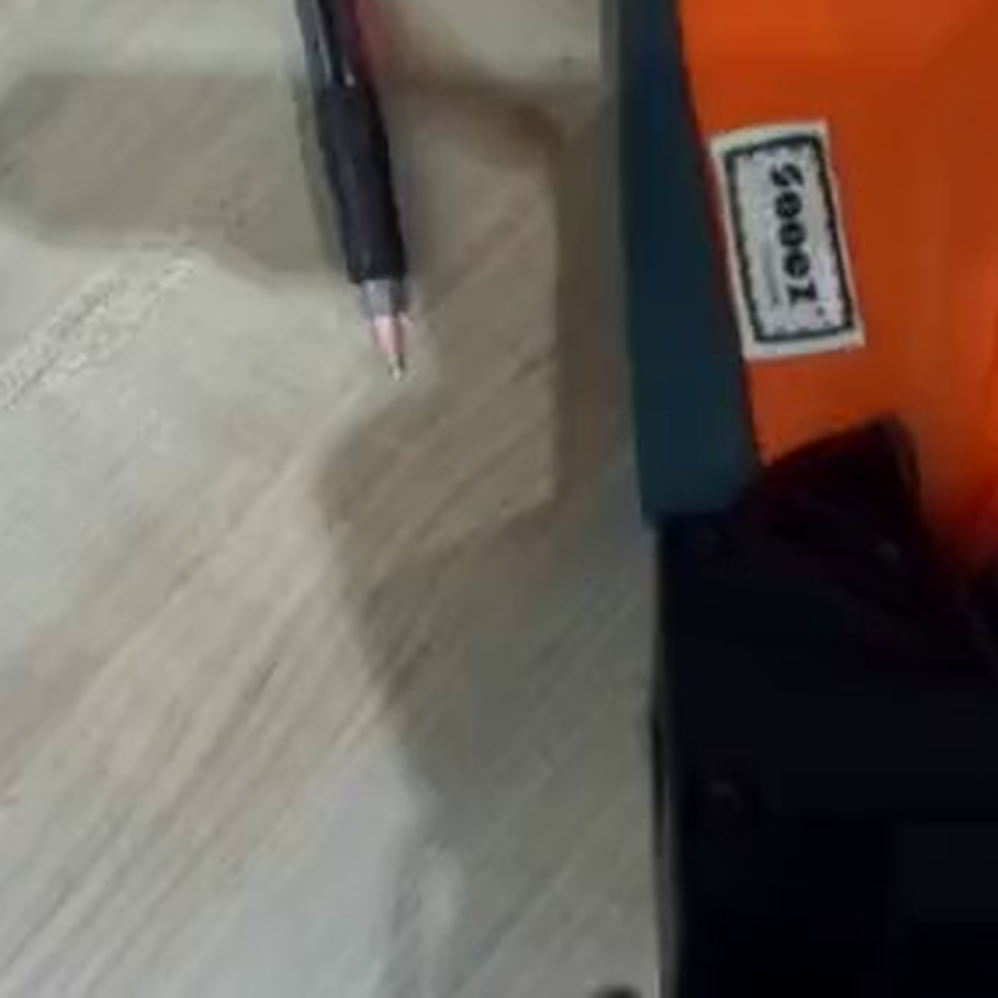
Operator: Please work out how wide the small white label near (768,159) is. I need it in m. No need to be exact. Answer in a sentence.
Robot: A grasp on the small white label near (768,159) requires a jaw opening of about 0.02 metres.
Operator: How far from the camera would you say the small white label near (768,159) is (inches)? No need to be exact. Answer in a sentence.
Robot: The z-distance from the camera to the small white label near (768,159) is 8 inches.
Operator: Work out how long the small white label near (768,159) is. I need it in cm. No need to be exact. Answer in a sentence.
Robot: In real life, the small white label near (768,159) is about 3 centimetres long.
